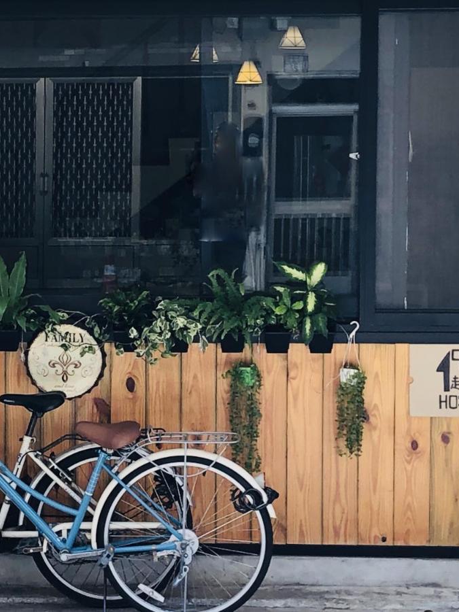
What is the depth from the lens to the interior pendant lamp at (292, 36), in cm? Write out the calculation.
Edge pixels: (279, 44), (306, 44)
Actual size across the line of sight ~ 14.1 cm
Size in pixels = 306 - 279 = 27 px
Focal length ~ 1110 px
Distance from the camera = focal length * actual size / size in pixels = 1110 * 14.1 / 27 = 579.7 cm
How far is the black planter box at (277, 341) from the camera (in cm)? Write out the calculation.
Edge pixels: (263, 340), (290, 340)
Actual size across the line of sight ~ 14.0 cm
Size in pixels = 290 - 263 = 27 px
Distance from the camera = focal length * actual size / size in pixels = 1110 * 14.0 / 27 = 575.6 cm
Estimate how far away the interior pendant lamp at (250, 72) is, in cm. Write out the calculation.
Edge pixels: (234, 81), (262, 81)
Actual size across the line of sight ~ 14.9 cm
Size in pixels = 262 - 234 = 28 px
Distance from the camera = focal length * actual size / size in pixels = 1110 * 14.9 / 28 = 590.7 cm
